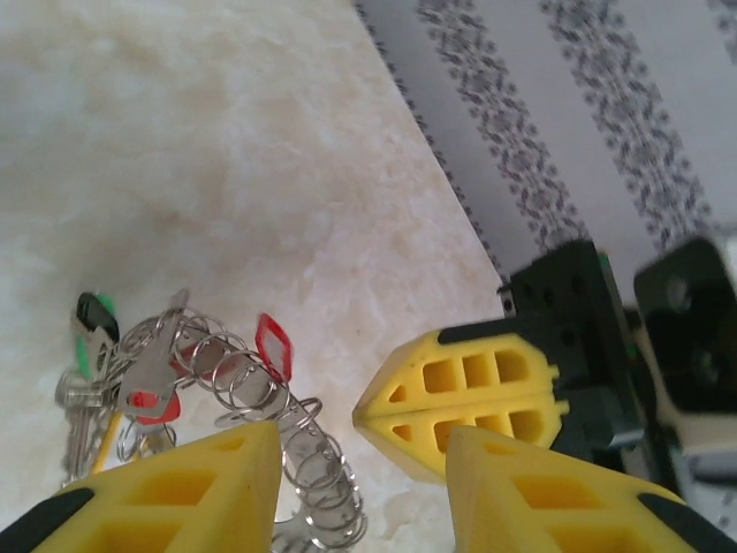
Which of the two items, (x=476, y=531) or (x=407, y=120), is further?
(x=407, y=120)

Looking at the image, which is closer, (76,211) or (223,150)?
(76,211)

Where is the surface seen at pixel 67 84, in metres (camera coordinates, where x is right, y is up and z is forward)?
(-0.188, 0.125, 0.286)

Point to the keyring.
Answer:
[305, 444]

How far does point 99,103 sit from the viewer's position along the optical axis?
0.975 feet

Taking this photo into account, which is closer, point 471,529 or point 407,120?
point 471,529

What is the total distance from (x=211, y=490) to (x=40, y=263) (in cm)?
24.1

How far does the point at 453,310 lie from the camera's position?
514 millimetres

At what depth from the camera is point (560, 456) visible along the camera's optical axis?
75mm

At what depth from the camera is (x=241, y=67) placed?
1.310 feet

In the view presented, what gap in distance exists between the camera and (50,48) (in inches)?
11.23

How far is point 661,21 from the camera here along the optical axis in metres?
0.481

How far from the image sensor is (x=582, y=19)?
51.8 centimetres

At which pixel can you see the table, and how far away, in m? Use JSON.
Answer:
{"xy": [230, 138], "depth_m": 0.366}

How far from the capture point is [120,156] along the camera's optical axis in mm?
297

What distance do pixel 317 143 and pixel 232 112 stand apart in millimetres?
91

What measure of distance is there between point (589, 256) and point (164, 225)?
0.259 meters

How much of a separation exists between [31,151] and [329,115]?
0.279m

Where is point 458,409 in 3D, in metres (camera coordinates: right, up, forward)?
(0.031, -0.041, 0.143)
